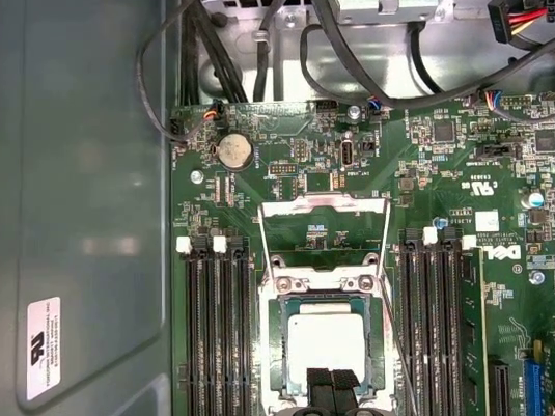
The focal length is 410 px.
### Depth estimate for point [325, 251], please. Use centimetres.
23.8 centimetres

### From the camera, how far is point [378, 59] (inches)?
10.1 inches

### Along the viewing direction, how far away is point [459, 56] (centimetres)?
25.1 centimetres

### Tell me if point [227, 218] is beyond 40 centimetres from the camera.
no

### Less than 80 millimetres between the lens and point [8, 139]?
no

